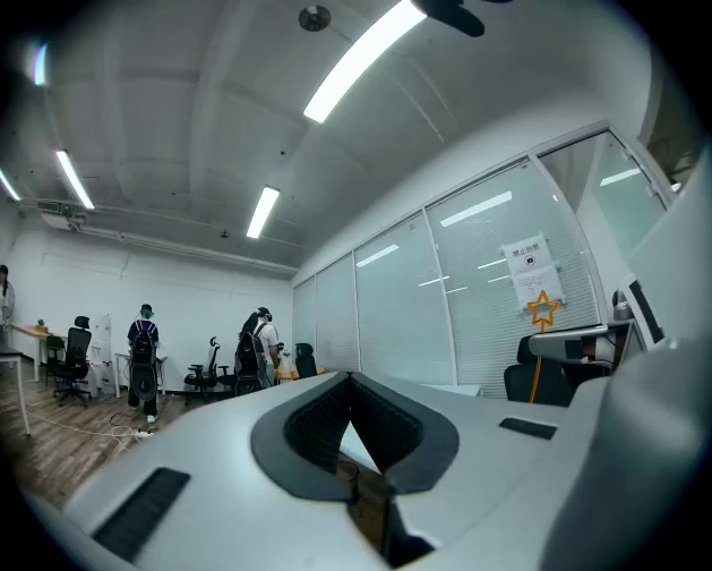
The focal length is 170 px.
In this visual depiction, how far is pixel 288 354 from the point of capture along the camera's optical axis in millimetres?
2181

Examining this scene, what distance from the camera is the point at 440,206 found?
4.975 ft

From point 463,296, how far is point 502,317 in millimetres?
345

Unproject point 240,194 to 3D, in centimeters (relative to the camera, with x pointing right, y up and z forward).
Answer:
(-222.4, 177.3, 270.8)

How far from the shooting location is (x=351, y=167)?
245.3 centimetres

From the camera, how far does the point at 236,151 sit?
74.29 inches

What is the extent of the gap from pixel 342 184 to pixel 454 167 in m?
1.94

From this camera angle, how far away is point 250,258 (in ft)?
10.49

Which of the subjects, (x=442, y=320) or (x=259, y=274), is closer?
(x=442, y=320)

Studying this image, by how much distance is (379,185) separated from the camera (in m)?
2.23

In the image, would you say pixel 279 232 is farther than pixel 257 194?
Yes

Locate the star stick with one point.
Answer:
[545, 309]

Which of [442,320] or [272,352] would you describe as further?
[272,352]

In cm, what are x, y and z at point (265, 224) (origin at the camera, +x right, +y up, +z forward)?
(-208.4, 140.5, 355.7)

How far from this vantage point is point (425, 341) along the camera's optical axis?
1456 millimetres

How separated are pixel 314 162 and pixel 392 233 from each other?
1.75m

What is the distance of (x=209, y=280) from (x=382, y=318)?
3647 millimetres

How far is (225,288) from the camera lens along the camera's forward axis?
3.21 meters
